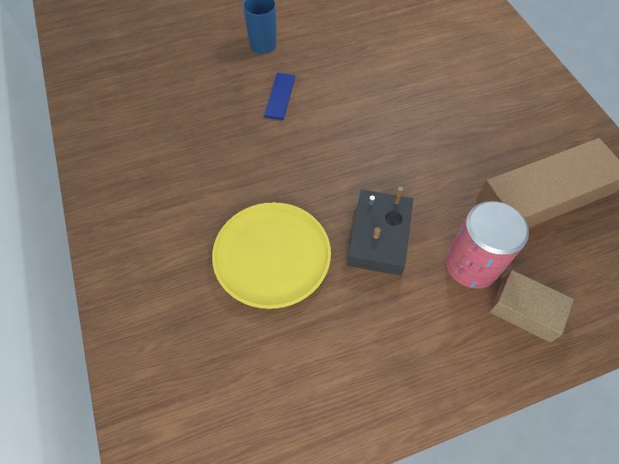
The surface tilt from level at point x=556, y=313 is 0°.
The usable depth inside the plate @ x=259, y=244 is 0.4 inches.
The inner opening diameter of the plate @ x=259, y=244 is 6.1 inches.
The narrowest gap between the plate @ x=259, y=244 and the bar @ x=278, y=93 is 6.7 inches.
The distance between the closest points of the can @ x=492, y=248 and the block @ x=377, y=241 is 2.2 inches.
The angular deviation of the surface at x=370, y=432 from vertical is 90°.
